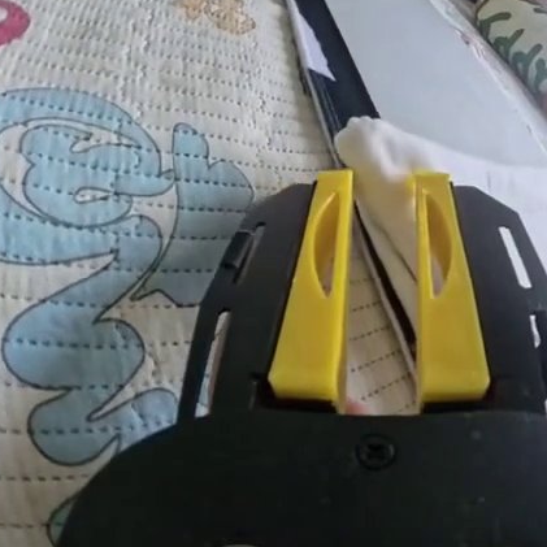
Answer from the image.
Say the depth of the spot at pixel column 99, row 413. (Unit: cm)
14.9 cm
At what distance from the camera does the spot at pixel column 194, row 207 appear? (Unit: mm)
211 mm
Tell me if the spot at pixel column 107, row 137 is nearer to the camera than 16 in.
yes
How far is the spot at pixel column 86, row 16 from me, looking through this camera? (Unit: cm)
21.5 cm
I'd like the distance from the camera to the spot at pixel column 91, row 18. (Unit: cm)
21.7 cm
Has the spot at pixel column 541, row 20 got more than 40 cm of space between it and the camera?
yes
